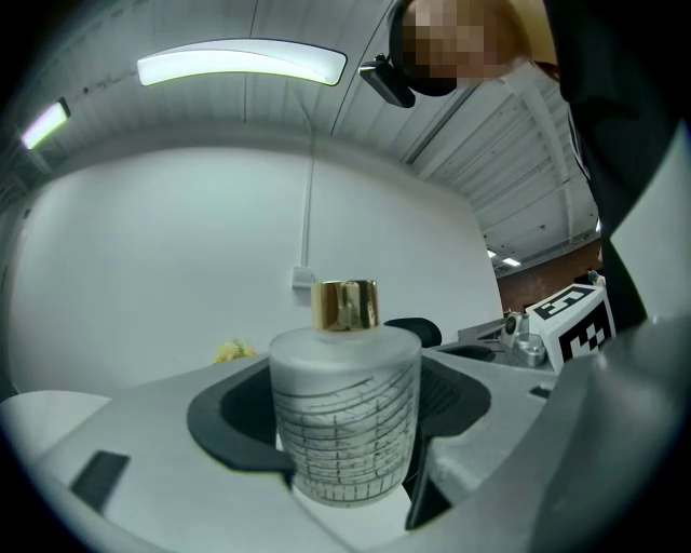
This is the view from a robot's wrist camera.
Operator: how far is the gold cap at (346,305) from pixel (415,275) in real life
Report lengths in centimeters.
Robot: 92.2
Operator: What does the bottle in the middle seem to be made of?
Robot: Frosted glass
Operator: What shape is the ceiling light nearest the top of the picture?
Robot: Long and narrow, slightly curved
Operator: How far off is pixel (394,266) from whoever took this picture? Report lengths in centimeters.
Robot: 86.2
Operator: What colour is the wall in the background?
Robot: The wall in the background is white.
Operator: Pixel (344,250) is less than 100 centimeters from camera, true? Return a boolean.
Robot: True
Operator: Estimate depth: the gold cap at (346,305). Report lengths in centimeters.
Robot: 7.0
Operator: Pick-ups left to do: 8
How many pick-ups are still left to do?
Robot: There are 8 pick-ups left to do.
